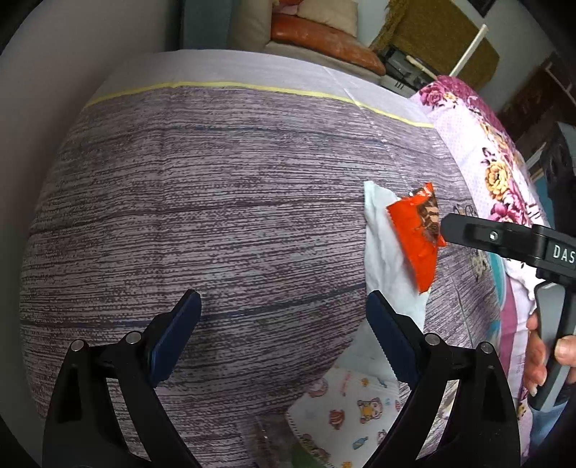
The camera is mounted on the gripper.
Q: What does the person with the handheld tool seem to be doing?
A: Picking up a wrapper
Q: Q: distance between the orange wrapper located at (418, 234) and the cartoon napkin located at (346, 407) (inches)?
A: 5.1 inches
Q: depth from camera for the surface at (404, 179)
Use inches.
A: 9.4 inches
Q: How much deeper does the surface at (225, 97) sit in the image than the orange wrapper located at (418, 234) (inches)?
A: 2.6 inches
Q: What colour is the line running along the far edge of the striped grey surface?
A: The line along the far edge is yellow.
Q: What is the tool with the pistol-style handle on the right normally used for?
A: Grabbing things from a distance
